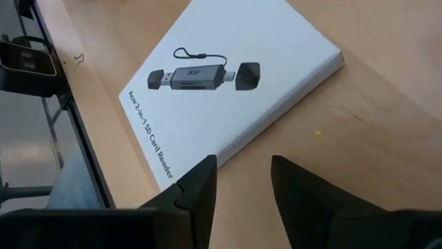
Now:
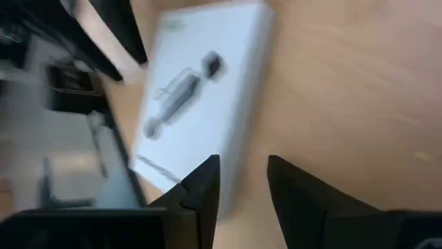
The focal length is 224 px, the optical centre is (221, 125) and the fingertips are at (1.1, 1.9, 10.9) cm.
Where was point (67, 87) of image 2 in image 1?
[21, 68]
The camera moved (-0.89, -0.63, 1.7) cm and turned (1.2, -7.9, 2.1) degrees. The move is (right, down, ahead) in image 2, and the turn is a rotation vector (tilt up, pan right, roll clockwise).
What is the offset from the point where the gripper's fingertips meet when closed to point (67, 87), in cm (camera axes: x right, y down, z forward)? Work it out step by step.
Match in image 1: (21, 68)
Lens distortion: small
Without the rotation = (21, 68) rotated by (-1.2, 7.9, -2.1) degrees = (70, 85)
Shift in x = 70 - 67 = 3 px, too small to triangulate
Depth by eye ≈ 21.1 cm
Right of the camera ≈ -14.7 cm
Down from the camera ≈ -3.6 cm
From the fingertips = (right, down, depth) - fingertips = (-14.7, -3.6, 21.1) - (1.1, 1.9, 10.9) = (-15.8, -5.5, 10.2) cm
Would closing now pinch that exact spot? no
